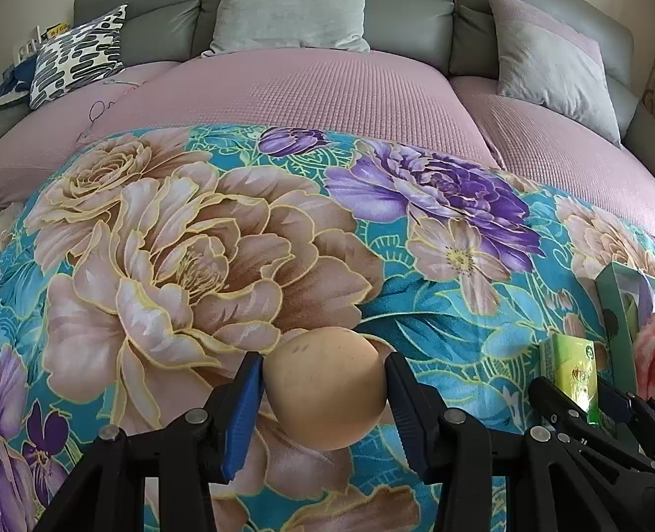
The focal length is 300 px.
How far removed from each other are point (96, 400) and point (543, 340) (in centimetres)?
30.5

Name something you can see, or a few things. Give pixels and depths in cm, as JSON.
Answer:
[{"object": "tan ball", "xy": [325, 386], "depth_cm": 10.0}, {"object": "pink-covered sofa", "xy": [323, 107], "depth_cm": 36.3}, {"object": "floral blanket", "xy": [165, 250], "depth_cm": 20.2}]

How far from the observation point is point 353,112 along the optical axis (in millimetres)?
358

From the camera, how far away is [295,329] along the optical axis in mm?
172

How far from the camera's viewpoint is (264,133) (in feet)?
1.028

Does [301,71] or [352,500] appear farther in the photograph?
[301,71]

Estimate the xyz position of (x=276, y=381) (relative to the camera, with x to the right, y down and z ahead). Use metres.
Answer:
(-0.019, 0.042, 0.103)

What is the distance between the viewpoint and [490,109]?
1.599 ft

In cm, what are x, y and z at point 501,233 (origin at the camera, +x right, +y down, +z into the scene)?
(15.2, -3.0, 23.2)

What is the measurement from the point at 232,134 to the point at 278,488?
336 millimetres

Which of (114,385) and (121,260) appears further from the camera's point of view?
(121,260)

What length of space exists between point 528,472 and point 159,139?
41.8 cm

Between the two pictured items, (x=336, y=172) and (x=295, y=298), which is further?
(x=336, y=172)

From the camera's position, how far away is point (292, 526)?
10.9 centimetres

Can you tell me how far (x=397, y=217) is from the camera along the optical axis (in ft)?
0.768

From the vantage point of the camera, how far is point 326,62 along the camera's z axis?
0.481 meters

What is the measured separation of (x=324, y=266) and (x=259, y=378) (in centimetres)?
10.6

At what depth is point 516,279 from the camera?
0.670ft
